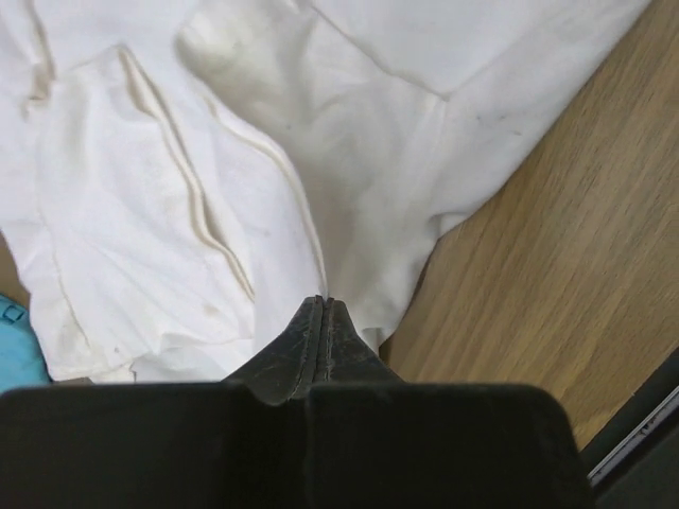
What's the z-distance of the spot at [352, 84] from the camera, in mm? 171 millimetres
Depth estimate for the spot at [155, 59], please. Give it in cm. 20.7 centimetres
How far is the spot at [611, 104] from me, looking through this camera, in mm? 144 millimetres
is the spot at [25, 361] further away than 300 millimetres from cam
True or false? true
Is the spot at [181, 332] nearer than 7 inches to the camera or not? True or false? false
